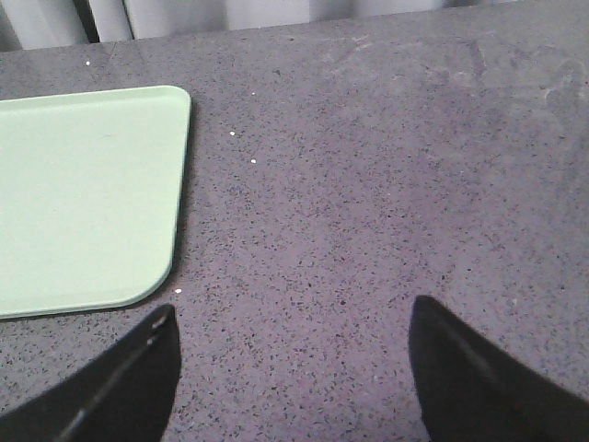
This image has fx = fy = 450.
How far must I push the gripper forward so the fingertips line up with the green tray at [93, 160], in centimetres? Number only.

31.3

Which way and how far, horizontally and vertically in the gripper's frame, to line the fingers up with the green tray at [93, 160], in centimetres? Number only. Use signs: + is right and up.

(-18.9, -3.4)

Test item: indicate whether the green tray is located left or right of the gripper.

left

